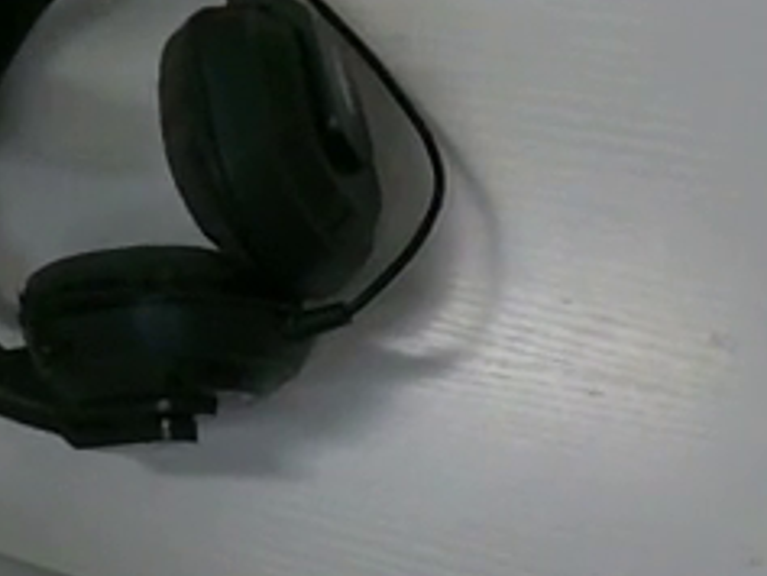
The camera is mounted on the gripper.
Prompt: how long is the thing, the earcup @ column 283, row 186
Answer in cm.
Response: 8.6 cm

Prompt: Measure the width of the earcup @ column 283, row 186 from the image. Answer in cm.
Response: 5.0 cm

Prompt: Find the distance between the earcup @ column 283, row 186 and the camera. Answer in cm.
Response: 34.4 cm

